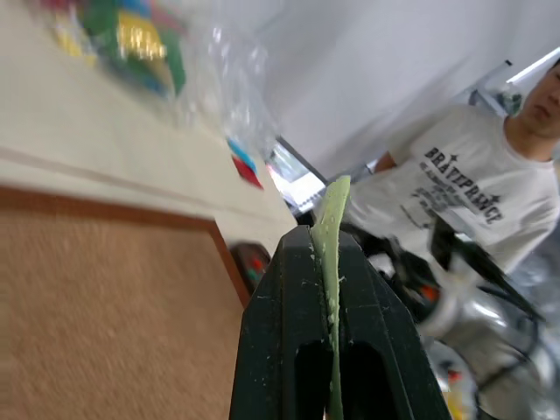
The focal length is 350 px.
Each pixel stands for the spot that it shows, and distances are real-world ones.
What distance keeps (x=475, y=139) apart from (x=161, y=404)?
949 mm

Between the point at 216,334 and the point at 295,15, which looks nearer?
the point at 216,334

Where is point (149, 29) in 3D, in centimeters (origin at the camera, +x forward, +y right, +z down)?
(38.8, -14.8, -20.5)

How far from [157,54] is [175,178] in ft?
0.459

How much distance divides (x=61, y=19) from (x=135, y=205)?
0.597 feet

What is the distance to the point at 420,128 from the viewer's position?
0.977 meters

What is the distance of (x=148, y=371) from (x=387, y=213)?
82.0 cm

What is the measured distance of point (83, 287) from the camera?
0.664 ft

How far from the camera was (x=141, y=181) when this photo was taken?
328mm

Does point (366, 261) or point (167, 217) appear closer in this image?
point (366, 261)

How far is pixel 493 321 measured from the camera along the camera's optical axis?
0.314m

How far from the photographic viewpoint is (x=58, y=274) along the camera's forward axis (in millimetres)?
193

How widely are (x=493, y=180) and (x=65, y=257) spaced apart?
0.949m

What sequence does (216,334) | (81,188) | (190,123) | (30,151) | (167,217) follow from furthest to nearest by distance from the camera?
(190,123), (167,217), (216,334), (81,188), (30,151)

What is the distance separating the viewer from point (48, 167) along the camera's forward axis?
23.9cm

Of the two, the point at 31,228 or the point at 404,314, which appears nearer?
the point at 404,314

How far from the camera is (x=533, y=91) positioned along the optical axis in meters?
0.818

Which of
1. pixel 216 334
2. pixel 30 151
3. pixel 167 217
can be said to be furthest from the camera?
pixel 167 217

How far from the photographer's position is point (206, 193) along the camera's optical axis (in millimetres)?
436

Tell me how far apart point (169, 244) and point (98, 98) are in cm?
17.1

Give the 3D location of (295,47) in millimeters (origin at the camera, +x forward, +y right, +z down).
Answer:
(900, 39, -426)

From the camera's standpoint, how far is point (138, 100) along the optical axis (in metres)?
0.394

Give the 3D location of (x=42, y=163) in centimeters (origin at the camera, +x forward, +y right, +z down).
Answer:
(23.7, -16.4, -3.3)
